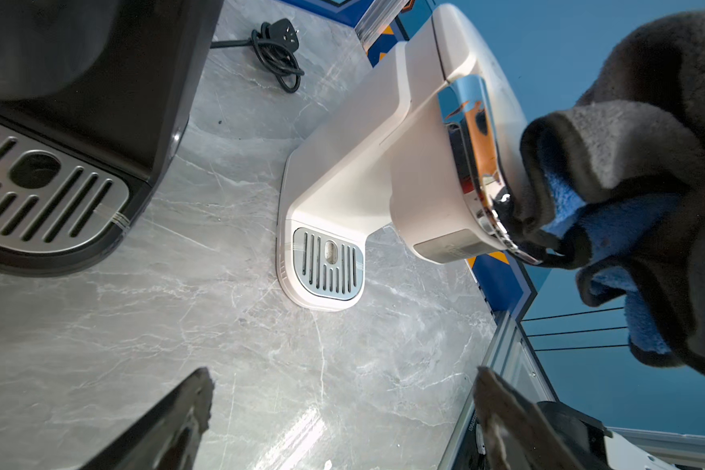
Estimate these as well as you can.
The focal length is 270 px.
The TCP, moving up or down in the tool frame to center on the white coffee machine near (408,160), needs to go 4 cm up.
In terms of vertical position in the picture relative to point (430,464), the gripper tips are further up.
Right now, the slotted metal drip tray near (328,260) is 23 cm from the gripper tips.
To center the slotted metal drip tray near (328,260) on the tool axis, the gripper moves 2 cm left and 9 cm down.
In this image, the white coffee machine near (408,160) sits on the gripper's right.
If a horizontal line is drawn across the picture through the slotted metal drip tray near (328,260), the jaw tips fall below it.
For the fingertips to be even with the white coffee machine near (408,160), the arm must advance 15 cm.
